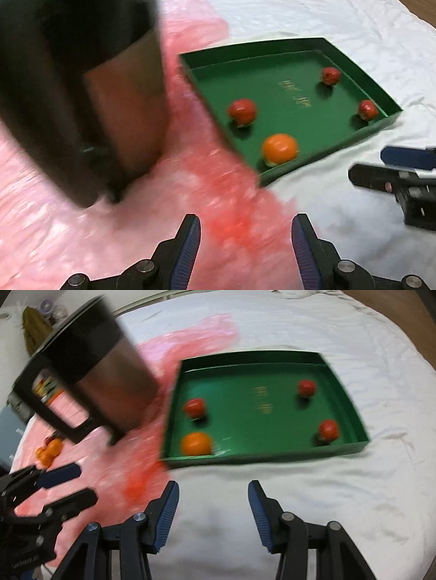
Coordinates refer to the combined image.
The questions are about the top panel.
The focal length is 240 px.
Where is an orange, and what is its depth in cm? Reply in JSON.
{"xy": [280, 148], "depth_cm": 23.8}
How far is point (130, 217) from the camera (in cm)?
19.9
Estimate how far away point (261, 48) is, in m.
0.377
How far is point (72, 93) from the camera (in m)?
0.115
